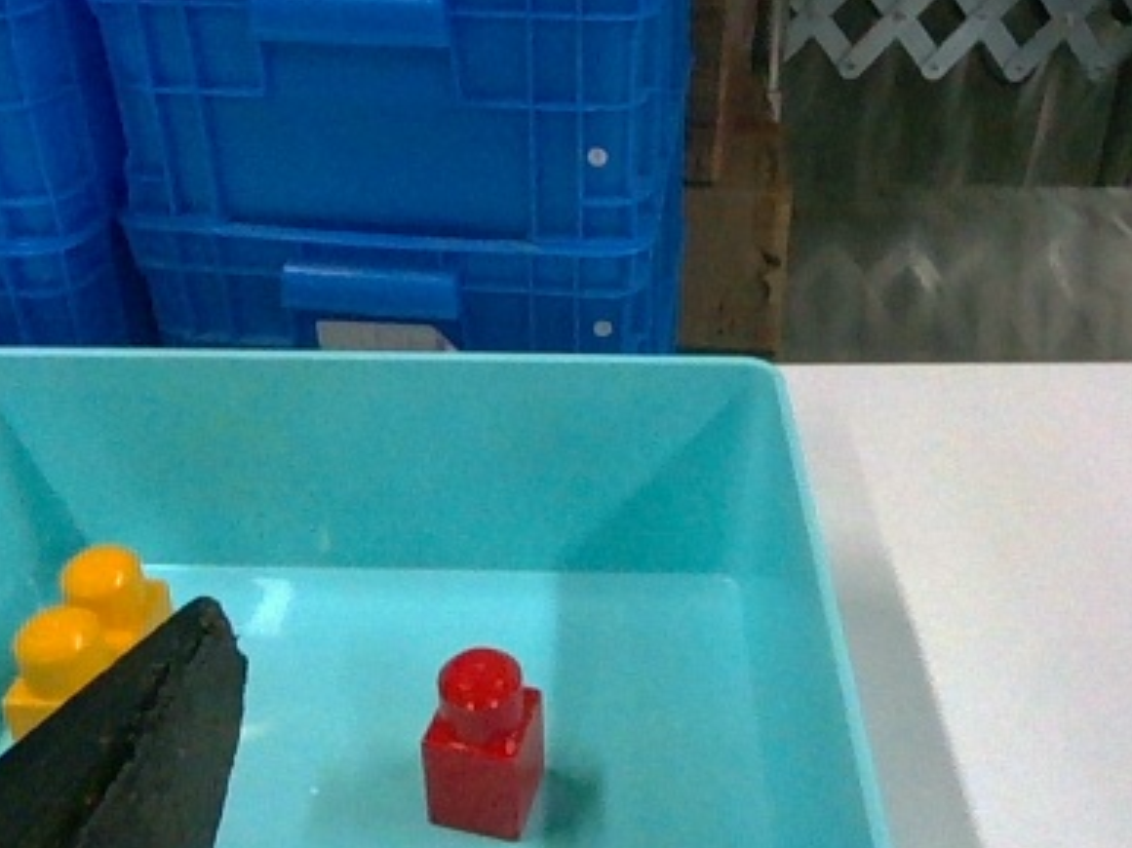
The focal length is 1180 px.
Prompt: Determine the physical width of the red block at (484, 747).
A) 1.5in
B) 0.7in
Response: A)

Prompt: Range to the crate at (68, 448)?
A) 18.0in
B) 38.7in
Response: A)

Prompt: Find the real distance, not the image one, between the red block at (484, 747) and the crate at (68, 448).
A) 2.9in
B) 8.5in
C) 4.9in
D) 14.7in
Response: B)

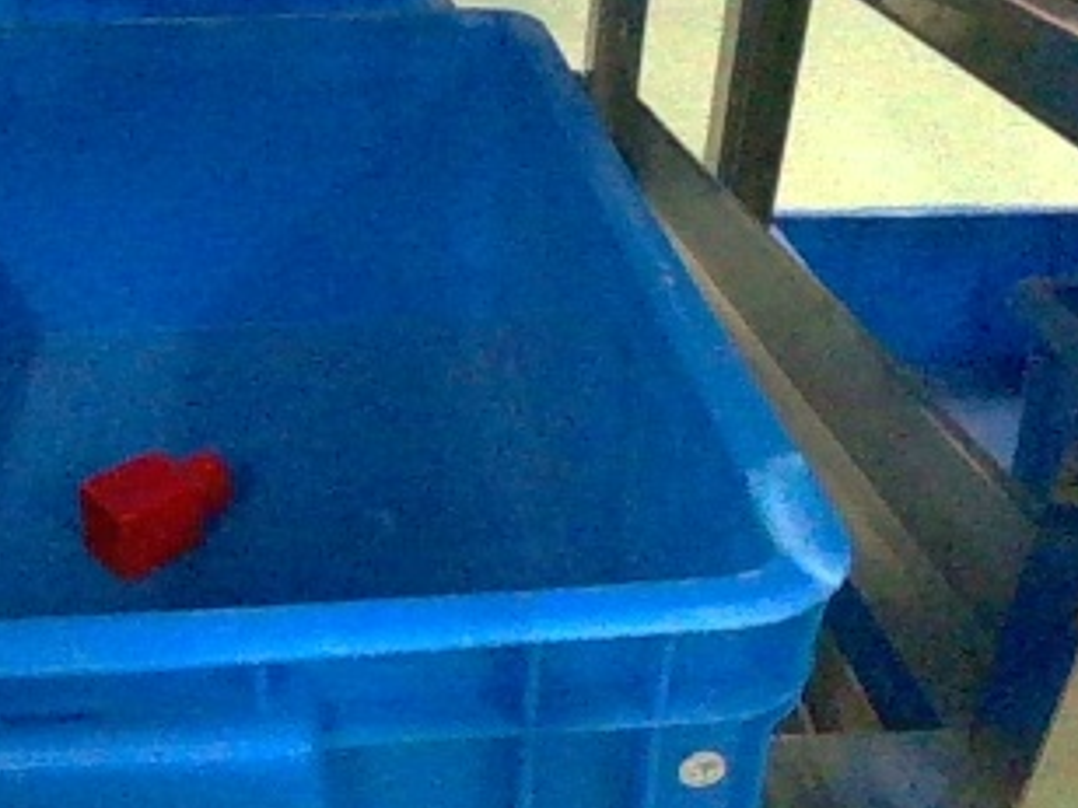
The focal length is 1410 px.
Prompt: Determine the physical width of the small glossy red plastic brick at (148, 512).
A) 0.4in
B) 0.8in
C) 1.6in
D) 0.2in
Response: C)

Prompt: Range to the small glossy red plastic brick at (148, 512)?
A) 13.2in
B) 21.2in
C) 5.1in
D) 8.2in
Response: B)

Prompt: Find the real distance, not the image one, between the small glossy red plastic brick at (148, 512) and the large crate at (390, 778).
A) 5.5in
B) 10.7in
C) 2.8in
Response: B)

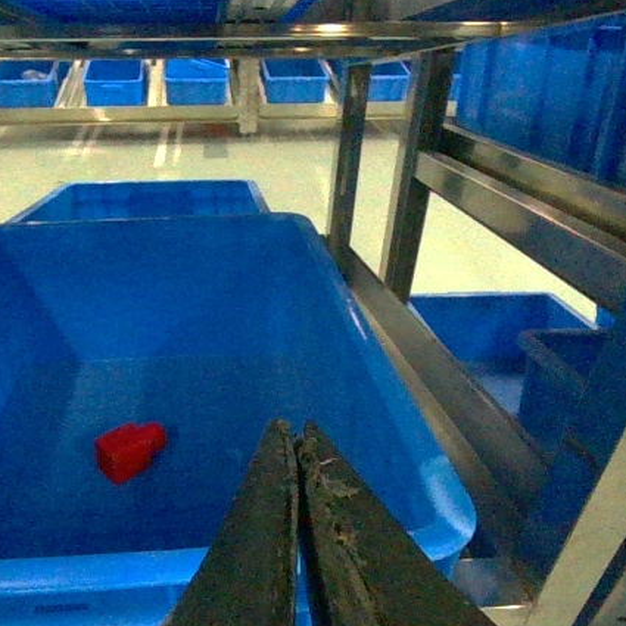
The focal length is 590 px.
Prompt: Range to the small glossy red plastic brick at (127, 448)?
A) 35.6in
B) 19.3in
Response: B)

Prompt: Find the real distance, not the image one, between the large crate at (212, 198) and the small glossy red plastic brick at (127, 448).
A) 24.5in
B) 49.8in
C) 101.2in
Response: A)

